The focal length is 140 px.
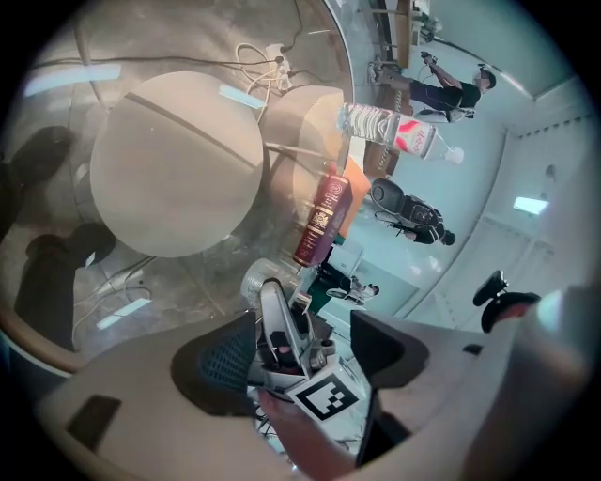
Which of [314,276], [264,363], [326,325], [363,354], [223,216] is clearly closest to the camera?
[363,354]

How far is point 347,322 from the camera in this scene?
4.389m

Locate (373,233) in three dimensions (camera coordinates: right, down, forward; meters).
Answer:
(1.614, -0.178, 3.044)

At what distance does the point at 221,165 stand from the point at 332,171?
0.317 meters

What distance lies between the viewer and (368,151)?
2.053 m

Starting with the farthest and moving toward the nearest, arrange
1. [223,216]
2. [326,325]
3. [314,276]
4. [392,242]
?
[314,276] → [392,242] → [326,325] → [223,216]

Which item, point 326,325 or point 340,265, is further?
point 340,265

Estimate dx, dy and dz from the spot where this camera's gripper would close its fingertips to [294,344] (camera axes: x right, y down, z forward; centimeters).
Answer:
(-1.8, 6.6, 3.2)

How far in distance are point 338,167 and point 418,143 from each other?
0.237m

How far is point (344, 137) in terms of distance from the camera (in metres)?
0.310

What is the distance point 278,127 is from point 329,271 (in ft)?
9.804

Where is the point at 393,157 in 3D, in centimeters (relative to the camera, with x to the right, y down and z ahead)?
(180.1, -166.2, 227.4)

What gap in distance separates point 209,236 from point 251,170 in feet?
0.804

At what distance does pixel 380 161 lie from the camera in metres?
2.072

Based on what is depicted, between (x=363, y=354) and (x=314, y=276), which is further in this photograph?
(x=314, y=276)

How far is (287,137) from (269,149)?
3.34 inches

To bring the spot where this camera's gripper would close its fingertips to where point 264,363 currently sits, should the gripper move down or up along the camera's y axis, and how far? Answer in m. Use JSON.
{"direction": "down", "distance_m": 0.112}

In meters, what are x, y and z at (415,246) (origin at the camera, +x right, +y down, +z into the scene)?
(2.490, 0.119, 2.646)

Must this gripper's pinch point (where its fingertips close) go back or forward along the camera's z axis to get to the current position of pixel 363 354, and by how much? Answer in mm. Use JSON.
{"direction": "back", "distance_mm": 40}

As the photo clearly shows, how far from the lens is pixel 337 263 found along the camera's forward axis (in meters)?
3.181

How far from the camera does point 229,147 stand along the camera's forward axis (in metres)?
0.315

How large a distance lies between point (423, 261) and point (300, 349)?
3.712m

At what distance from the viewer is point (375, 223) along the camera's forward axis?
2958 millimetres

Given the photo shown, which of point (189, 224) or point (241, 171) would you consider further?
point (241, 171)

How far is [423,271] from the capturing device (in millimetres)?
2671

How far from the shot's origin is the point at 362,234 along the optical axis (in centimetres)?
317.8

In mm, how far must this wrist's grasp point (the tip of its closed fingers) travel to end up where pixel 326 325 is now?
1270
